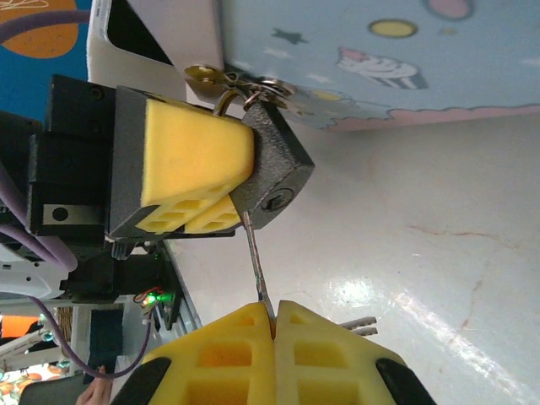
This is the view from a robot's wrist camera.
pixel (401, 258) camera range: 15cm
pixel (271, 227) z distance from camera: 26cm
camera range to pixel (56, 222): 14cm
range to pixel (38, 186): 14cm
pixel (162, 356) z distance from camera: 6cm
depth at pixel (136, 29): 15cm
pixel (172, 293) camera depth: 45cm
